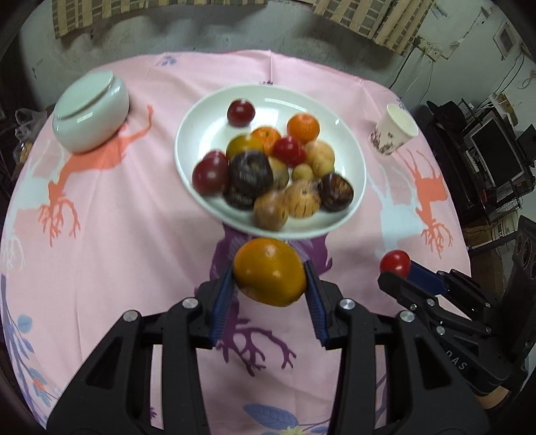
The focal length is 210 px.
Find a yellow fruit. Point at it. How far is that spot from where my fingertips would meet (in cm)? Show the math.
Where the fingertips would meet: at (267, 266), depth: about 13.1 cm
Yellow fruit: at (268, 272), depth: about 9.7 cm
Forward = object depth - fingertip depth = 9.7 - 13.1 = -3.4 cm
Right of the fingertips: about 0.1 cm
Down from the fingertips: about -0.6 cm
Distance = sqrt(forward^2 + right^2 + down^2) = sqrt((-3.4)^2 + 0.1^2 + (-0.6)^2) = 3.5 cm
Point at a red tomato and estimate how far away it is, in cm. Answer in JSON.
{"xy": [395, 262], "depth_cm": 13.9}
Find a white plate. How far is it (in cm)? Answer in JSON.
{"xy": [205, 130], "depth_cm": 25.6}
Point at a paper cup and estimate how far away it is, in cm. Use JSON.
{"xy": [397, 127], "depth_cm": 25.9}
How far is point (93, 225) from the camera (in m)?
0.180
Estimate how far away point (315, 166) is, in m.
0.236
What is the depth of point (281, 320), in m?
0.196
